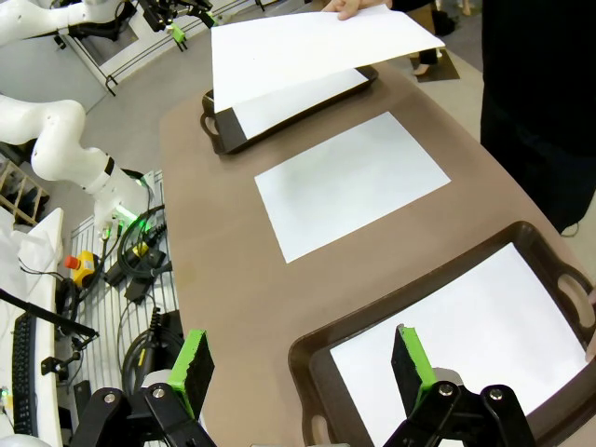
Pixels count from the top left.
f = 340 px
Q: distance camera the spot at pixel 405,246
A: From the lens, the spot at pixel 405,246 is about 466 millimetres away.
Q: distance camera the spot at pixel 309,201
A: From the lens, the spot at pixel 309,201 is about 564 millimetres away.
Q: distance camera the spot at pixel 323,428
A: From the lens, the spot at pixel 323,428 is about 373 millimetres away.
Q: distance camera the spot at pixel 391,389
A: From the lens, the spot at pixel 391,389 is about 375 millimetres away.
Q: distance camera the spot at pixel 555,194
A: From the lens, the spot at pixel 555,194 is about 571 millimetres away.
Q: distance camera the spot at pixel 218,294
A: From the lens, the spot at pixel 218,294 is about 533 millimetres away.
